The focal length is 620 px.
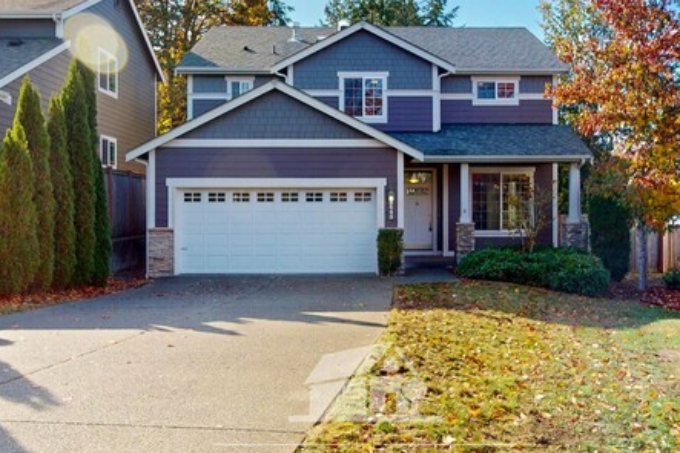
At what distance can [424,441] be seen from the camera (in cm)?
426

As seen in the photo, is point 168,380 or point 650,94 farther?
point 650,94

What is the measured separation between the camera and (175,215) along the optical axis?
15.0 metres

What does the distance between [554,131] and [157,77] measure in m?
15.4

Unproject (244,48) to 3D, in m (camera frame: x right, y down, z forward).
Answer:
(-3.13, -5.88, 20.41)

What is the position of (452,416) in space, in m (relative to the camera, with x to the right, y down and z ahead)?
(0.86, 1.45, 4.74)

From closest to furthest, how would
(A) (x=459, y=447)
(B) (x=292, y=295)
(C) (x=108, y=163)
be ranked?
(A) (x=459, y=447) < (B) (x=292, y=295) < (C) (x=108, y=163)

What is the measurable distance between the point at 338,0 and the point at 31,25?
2446 centimetres

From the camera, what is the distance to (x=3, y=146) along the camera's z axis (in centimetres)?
1153

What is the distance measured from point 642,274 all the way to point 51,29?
1631 cm

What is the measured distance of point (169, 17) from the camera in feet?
100

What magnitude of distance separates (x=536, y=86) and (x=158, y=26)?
65.1 ft

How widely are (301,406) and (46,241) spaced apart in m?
8.90

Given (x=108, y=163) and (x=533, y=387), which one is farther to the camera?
(x=108, y=163)

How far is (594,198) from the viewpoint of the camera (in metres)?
17.3

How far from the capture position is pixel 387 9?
1404 inches

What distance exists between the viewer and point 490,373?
239 inches

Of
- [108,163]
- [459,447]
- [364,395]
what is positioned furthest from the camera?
[108,163]

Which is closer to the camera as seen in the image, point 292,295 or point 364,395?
point 364,395

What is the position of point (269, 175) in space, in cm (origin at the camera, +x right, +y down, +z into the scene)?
(-168, -122, 1486)

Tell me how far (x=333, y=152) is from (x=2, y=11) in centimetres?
977

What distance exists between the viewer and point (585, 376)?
5.94 meters

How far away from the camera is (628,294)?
13388mm
